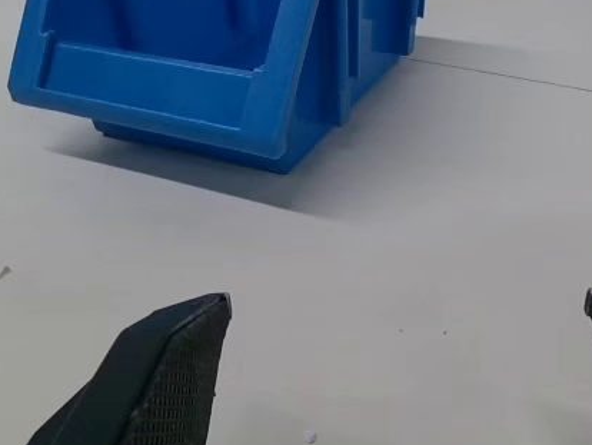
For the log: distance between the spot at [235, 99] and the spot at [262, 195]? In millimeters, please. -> Approx. 40 mm
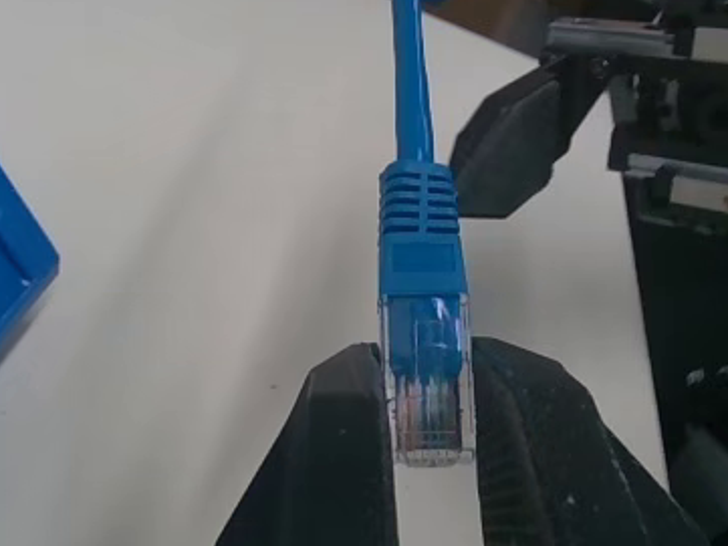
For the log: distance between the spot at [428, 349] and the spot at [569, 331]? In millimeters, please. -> Approx. 271 mm
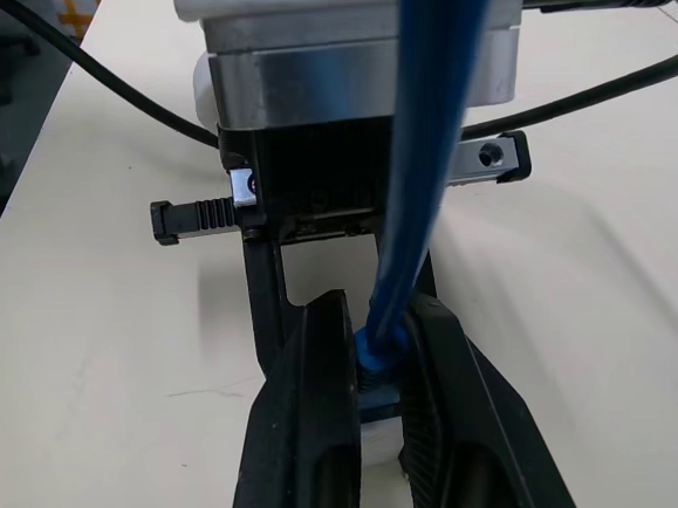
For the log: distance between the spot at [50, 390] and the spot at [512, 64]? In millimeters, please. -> Approx. 159 mm
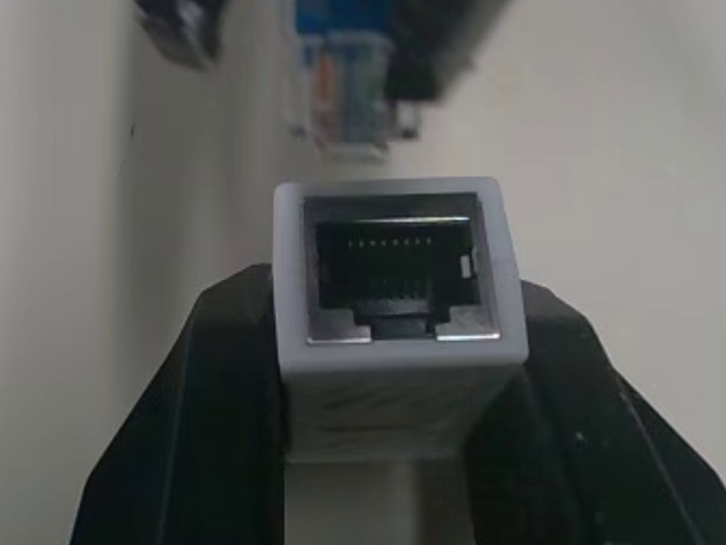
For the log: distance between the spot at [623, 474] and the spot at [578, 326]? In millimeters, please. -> Approx. 17 mm
